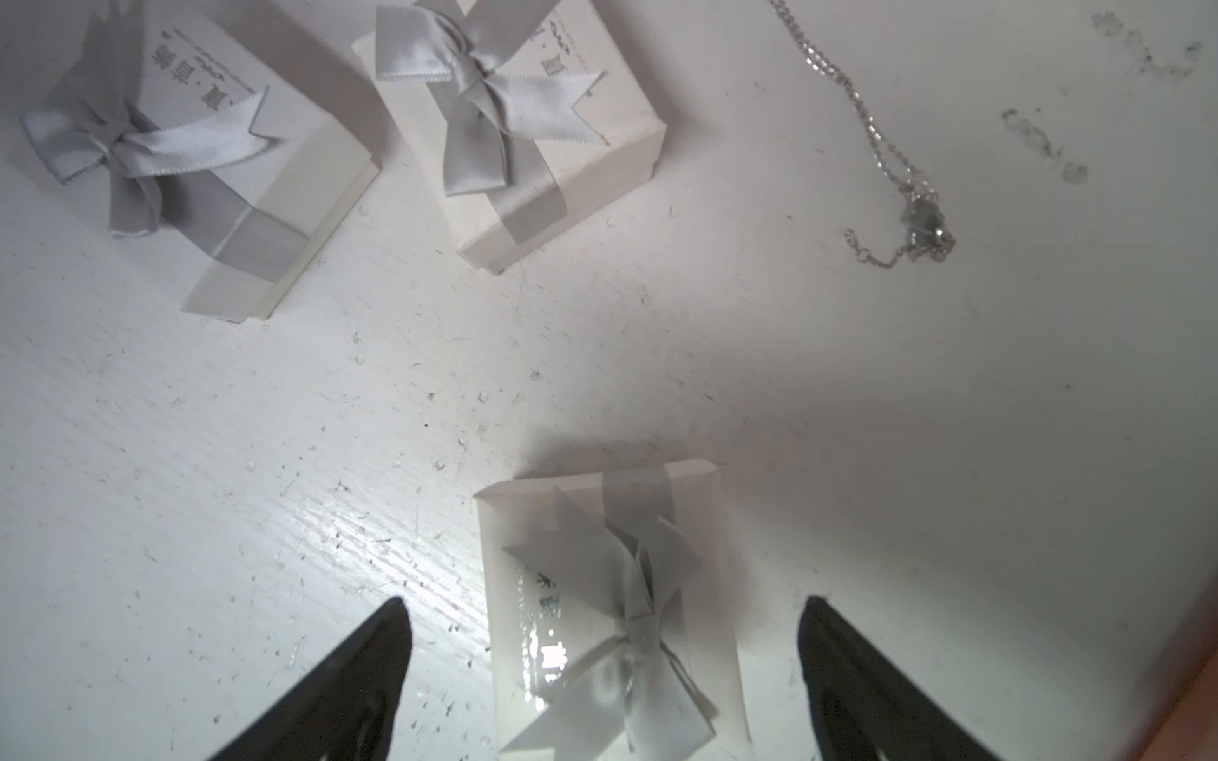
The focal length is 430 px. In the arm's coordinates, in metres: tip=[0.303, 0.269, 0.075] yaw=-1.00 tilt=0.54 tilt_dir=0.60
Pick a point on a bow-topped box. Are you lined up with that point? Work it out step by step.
Bow-topped box: pixel (184, 151)
Spot straight below the gripper: (609, 579)
Offset right in the image ≈ -0.130 m
Offset up in the image ≈ 0.116 m
Image right, in the arm's axes = (cos(yaw), sin(yaw)) = (cos(-1.00), sin(-1.00)) = (0.540, -0.841)
Image up, in the arm's axes = (-sin(yaw), cos(yaw)) = (0.841, 0.540)
Move = offset right × image right + offset up × image up = -0.130 × (0.540, -0.841) + 0.116 × (0.841, 0.540) = (0.027, 0.172) m
Target = tip + move = (0.303, 0.269) + (0.027, 0.172) = (0.330, 0.441) m
Length of the move = √(0.027² + 0.172²) = 0.174 m
Lined up (within 0.02 m)? 0.174 ≥ 0.02, so no
